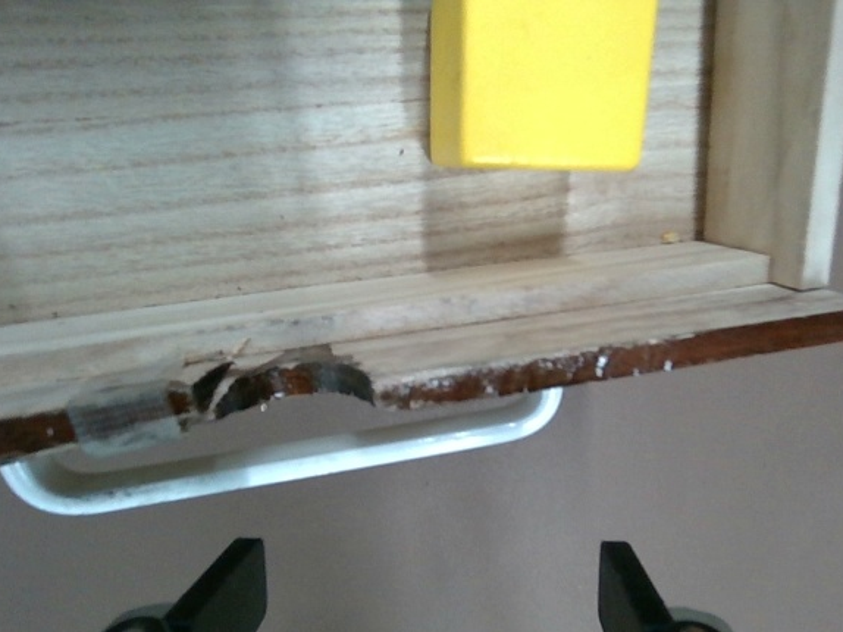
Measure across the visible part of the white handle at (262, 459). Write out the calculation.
True size: about 15.6 cm
Endpoints: (15, 492), (546, 422)
Size in pixels = sqrt((546 - 15)^2 + (492 - 422)^2) = 536 px
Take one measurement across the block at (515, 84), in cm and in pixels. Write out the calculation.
True size: about 6.1 cm
Endpoints: (431, 84), (648, 84)
Size in pixels = 648 - 431 = 217 px
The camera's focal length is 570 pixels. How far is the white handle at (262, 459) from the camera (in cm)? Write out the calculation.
Depth = focal length * true size / size in pixels = 570 * 15.6 / 536 = 16.6 cm
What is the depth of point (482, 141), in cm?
14.0
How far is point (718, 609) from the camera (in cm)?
42.5
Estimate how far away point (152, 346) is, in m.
0.148
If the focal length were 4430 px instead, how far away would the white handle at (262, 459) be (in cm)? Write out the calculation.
Depth = focal length * true size / size in pixels = 4430 * 15.6 / 536 = 128.9 cm
